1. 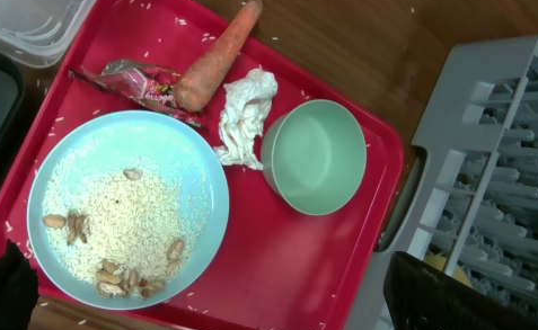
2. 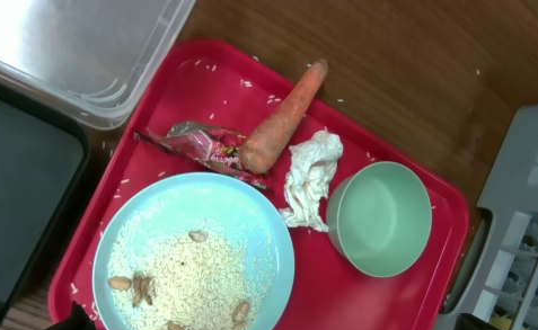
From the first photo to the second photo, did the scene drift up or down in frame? down
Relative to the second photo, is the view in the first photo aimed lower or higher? lower
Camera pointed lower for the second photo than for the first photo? no
